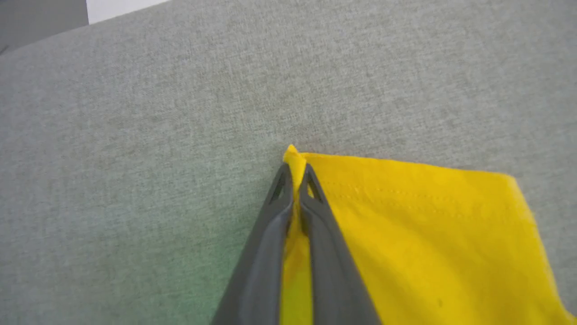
Measured from the camera, the point at x=55, y=248 is 0.10 metres away.
The point at x=53, y=260 lies at a distance from the point at x=52, y=79 of about 0.09 metres.
Looking through the camera, the point at x=44, y=96 is about 0.11 metres away.
